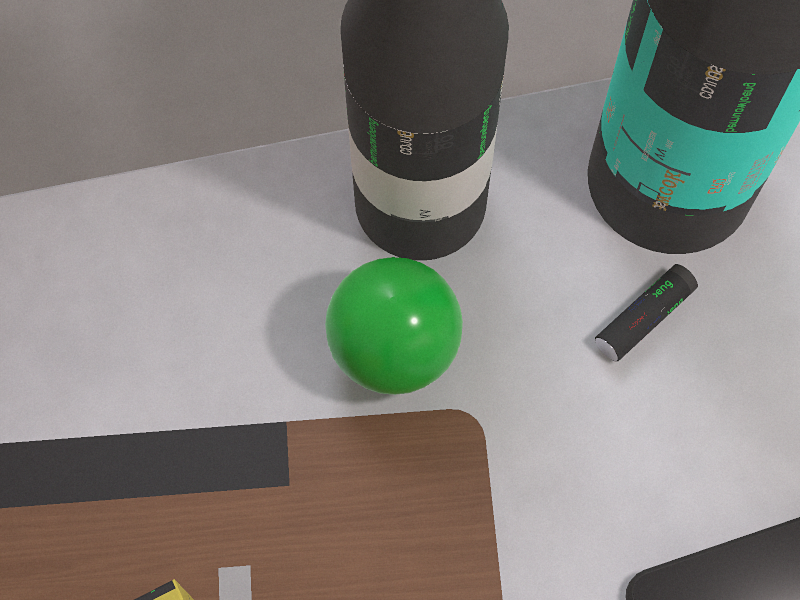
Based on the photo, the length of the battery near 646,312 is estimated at 0.05 m.
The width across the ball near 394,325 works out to 0.05 m.
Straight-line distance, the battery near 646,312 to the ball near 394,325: 0.12 m.
